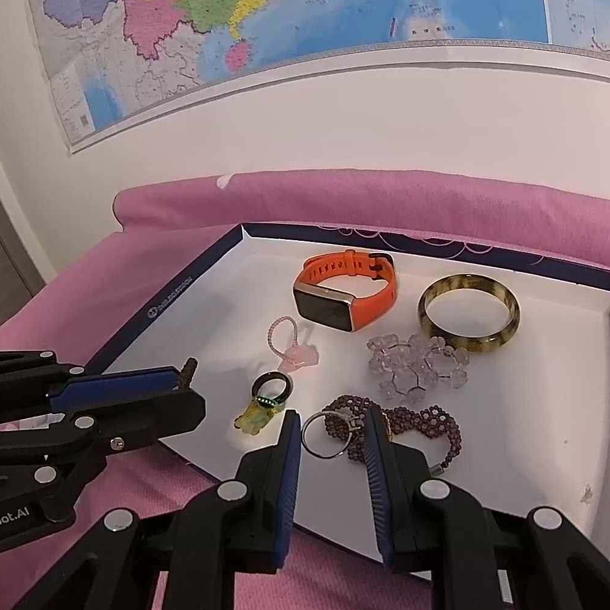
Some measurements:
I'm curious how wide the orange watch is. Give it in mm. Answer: 63mm
